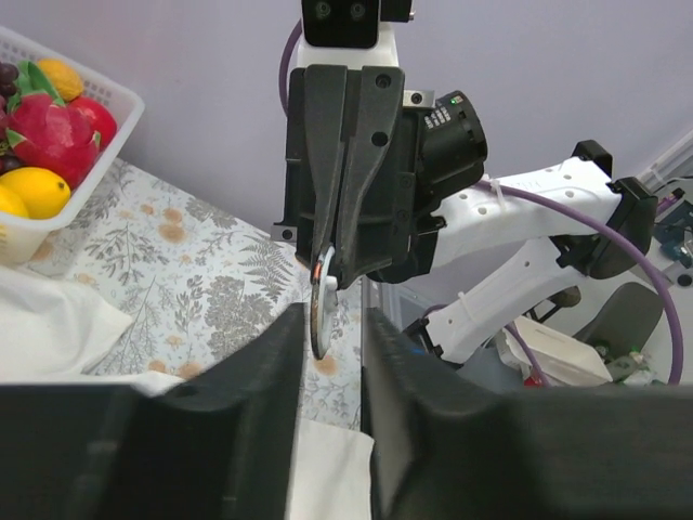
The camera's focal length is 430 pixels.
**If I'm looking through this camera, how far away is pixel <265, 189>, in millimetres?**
~763 millimetres.

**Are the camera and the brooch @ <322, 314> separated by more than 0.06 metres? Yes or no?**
Yes.

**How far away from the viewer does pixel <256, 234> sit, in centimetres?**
~75.2 centimetres.

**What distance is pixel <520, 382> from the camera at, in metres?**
~0.893 metres.

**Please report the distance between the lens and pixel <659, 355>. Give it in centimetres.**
~197.3 centimetres.

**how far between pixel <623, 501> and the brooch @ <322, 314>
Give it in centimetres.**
~12.7 centimetres.

